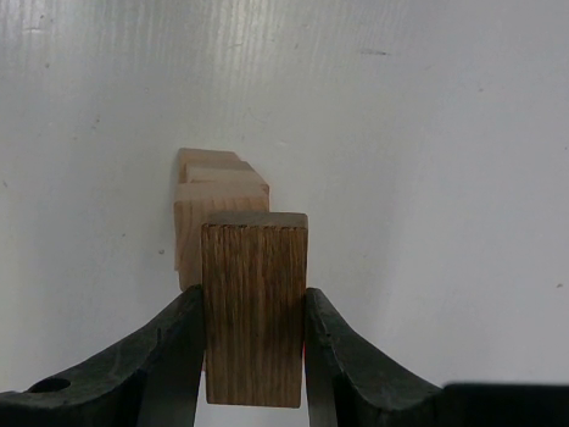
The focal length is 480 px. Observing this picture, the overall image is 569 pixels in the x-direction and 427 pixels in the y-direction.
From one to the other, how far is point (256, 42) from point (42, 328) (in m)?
0.199

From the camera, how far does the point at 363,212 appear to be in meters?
0.289

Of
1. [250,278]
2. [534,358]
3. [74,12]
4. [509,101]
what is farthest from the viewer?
[534,358]

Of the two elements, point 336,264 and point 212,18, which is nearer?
point 212,18

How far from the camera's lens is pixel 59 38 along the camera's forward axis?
0.761 feet

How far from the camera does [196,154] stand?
0.812 ft

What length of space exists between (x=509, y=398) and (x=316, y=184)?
0.247 metres

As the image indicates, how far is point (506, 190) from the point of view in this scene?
30.5cm

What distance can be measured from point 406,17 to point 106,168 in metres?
0.180

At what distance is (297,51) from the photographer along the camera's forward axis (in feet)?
0.844

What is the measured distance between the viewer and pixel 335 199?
0.929 ft

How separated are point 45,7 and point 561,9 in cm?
27.8

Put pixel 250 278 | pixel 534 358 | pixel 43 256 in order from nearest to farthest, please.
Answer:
pixel 250 278
pixel 43 256
pixel 534 358

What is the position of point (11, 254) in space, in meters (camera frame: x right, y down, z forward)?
(-0.148, 0.022, 0.253)

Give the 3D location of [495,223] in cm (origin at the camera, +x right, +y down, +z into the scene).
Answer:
(13.5, 0.7, 31.0)

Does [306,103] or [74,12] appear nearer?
[74,12]

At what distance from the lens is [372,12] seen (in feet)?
0.853

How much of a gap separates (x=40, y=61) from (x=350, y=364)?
0.222 metres

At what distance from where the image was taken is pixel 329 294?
11.76 inches

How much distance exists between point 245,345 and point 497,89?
23.0 centimetres

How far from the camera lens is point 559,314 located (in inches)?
13.40

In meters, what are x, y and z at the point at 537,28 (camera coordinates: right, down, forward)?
(0.145, -0.106, 0.281)

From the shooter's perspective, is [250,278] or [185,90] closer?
[250,278]
